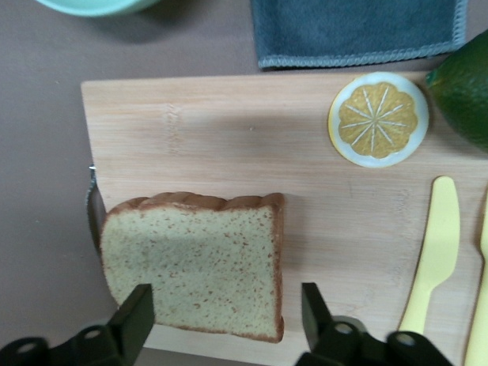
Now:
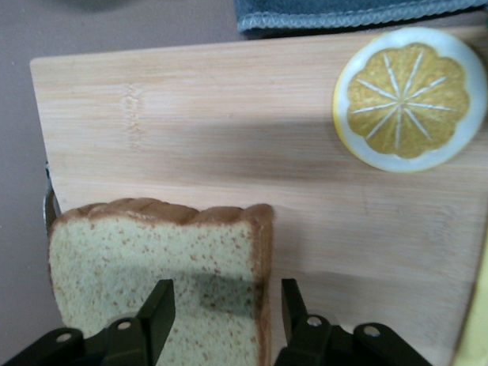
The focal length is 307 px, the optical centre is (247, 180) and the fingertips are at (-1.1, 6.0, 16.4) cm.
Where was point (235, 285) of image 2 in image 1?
[259, 253]
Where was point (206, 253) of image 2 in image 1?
[237, 231]
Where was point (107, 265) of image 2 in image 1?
[154, 245]
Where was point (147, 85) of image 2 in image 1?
[185, 105]
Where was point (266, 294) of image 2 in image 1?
[281, 258]
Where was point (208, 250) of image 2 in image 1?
[238, 229]
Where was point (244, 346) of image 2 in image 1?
[265, 298]
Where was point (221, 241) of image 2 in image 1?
[248, 221]
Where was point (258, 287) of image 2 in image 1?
[276, 253]
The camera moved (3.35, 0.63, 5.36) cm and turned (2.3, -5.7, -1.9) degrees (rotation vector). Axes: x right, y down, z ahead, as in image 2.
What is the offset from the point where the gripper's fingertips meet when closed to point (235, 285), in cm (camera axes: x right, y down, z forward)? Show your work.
In image 1: (259, 253)
Lens distortion: small
With the camera's turn undone = (259, 253) rotated by (-2.3, 5.7, 1.9) degrees = (287, 268)
Disparity in x = 287 - 235 = 52 px
Pixels from centre = 287 - 247 = 40 px
Depth = (focal length * move right - pixels from centre * move ahead) / disparity = (307 * 3.35 - 40 * 5.36) / 52 = (1028.45 - 214.4) / 52 = 814.05 / 52 = 15.7 cm
Right of the camera = (x - centre x) * depth / focal length = (235 - 247) * 15.7 / 307 = -0.6 cm
Down from the camera = (y - centre y) * depth / focal length = (285 - 180) * 15.7 / 307 = 5.4 cm
From the fingertips = (right, down, depth) - fingertips = (-0.6, 5.4, 15.7) - (-1.1, 6.0, 16.4) = (0.5, -0.6, -0.7) cm
If I closed now, would that point be between the fingertips? yes
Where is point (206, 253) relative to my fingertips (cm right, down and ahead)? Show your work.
In image 1: (237, 231)
Lens distortion: small
With the camera's turn undone = (237, 231) rotated by (-2.3, 5.7, 1.9) degrees = (266, 244)
Disparity in x = 266 - 206 = 60 px
Pixels from centre = 266 - 247 = 19 px
Depth = (focal length * move right - pixels from centre * move ahead) / disparity = (307 * 3.35 - 19 * 5.36) / 60 = (1028.45 - 101.84) / 60 = 926.61 / 60 = 15.4 cm
Right of the camera = (x - centre x) * depth / focal length = (206 - 247) * 15.4 / 307 = -2.1 cm
Down from the camera = (y - centre y) * depth / focal length = (253 - 180) * 15.4 / 307 = 3.7 cm
From the fingertips = (right, down, depth) - fingertips = (-2.1, 3.7, 15.4) - (-1.1, 6.0, 16.4) = (-1.0, -2.3, -1.0) cm
If I closed now, would that point be between the fingertips? no
